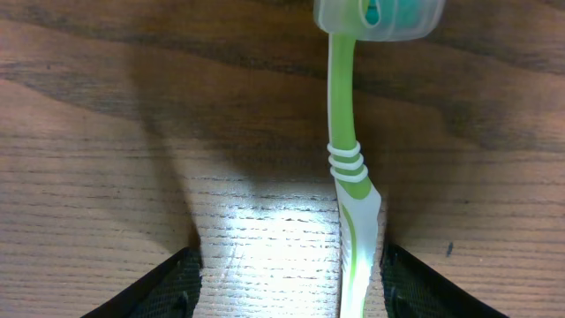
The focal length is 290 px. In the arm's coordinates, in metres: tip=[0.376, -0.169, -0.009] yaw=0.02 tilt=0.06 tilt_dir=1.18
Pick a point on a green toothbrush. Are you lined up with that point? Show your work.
Green toothbrush: at (372, 20)
Spot straight below the gripper: (280, 259)
Error right in the image ≈ 0.019 m
Error up in the image ≈ 0.072 m
Image right, in the arm's axes = (cos(yaw), sin(yaw)) = (cos(0.02), sin(0.02)) = (1.000, 0.020)
Image up, in the arm's axes = (-sin(yaw), cos(yaw)) = (-0.020, 1.000)
Move = error right × image right + error up × image up = 0.019 × (1.000, 0.020) + 0.072 × (-0.020, 1.000) = (0.018, 0.072) m
New position = tip + move = (0.376, -0.169) + (0.018, 0.072) = (0.394, -0.097) m
Distance to move = √(0.018² + 0.072²) = 0.074 m
Lined up (within 0.02 m)? 0.074 ≥ 0.02, so no
